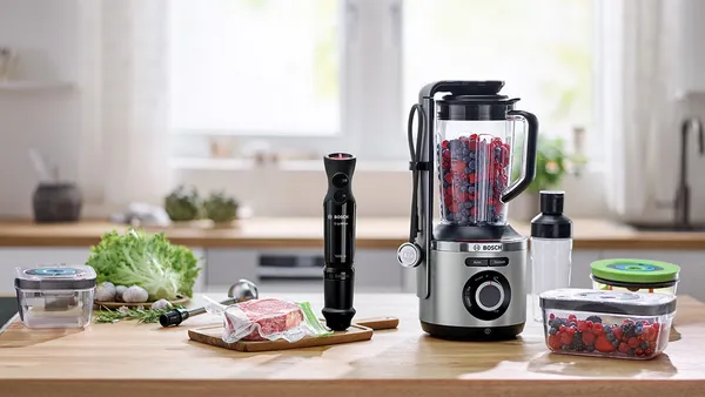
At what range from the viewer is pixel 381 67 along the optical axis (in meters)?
4.59

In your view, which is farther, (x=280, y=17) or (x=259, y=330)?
(x=280, y=17)

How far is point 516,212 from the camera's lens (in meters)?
4.27

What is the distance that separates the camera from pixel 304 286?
386cm

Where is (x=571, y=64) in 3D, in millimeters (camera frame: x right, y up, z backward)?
(911, 559, -4613)

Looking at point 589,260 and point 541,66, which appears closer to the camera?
point 589,260

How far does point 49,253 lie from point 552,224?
2231 mm

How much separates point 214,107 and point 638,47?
1730 millimetres

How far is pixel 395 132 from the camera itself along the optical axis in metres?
4.63

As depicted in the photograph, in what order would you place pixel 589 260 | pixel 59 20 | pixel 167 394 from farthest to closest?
pixel 59 20 > pixel 589 260 > pixel 167 394

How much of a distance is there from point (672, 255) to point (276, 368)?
7.67ft

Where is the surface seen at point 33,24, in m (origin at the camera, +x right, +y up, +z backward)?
(-1.29, 0.71, -4.48)

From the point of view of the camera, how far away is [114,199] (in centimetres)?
438

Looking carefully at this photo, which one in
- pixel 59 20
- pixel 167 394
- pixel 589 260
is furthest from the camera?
pixel 59 20

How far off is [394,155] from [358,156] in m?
0.15

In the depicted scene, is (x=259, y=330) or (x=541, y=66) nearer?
(x=259, y=330)

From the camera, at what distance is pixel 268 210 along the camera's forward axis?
15.0 feet

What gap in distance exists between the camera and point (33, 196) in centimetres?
425

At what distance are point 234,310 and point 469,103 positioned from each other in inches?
22.8

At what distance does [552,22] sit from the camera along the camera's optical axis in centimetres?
460

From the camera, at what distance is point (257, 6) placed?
4.61 meters

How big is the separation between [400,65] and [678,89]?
111 cm

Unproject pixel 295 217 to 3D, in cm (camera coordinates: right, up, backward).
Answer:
(-23, -8, -455)
